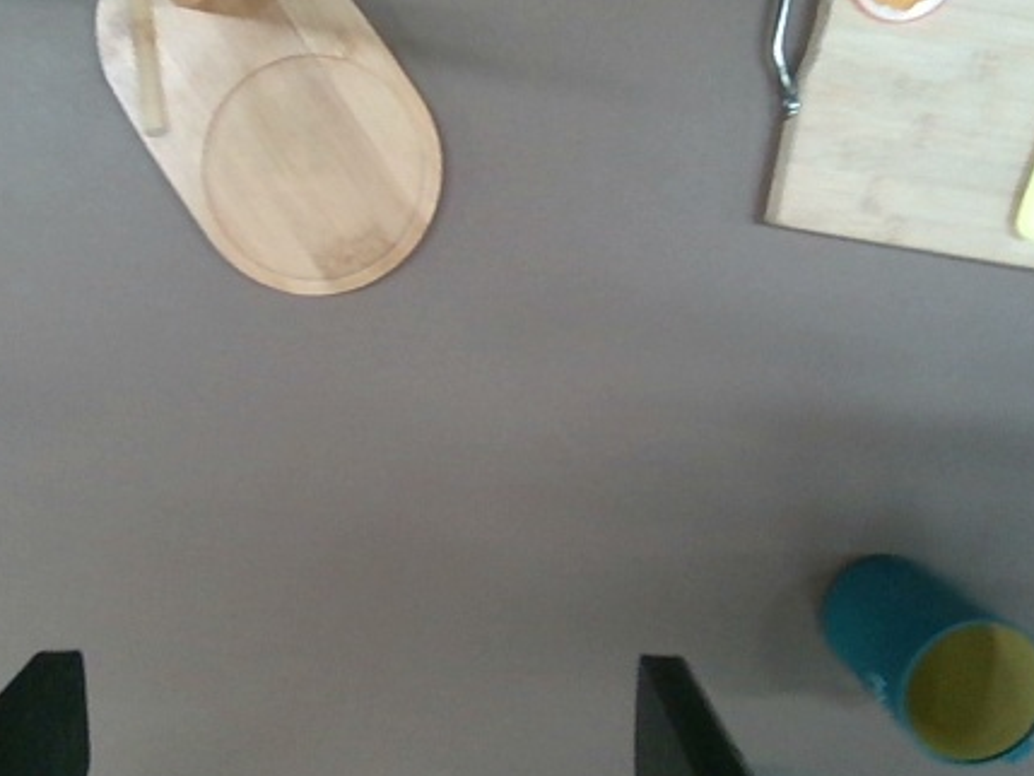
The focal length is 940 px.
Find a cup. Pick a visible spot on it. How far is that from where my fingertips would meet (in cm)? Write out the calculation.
Where the fingertips would meet: at (361, 708), depth ~ 16.4 cm
Cup: at (950, 668), depth ~ 51.0 cm
Forward = object depth - fingertip depth = 51.0 - 16.4 = 34.6 cm
Right of the fingertips ~ 30.3 cm
Down from the fingertips ~ 11.1 cm
Total distance = sqrt(forward**2 + right**2 + down**2) = sqrt(34.6**2 + 30.3**2 + 11.1**2) = 47.3 cm
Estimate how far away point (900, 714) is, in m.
0.476
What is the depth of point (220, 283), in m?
0.524
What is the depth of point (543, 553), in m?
0.558
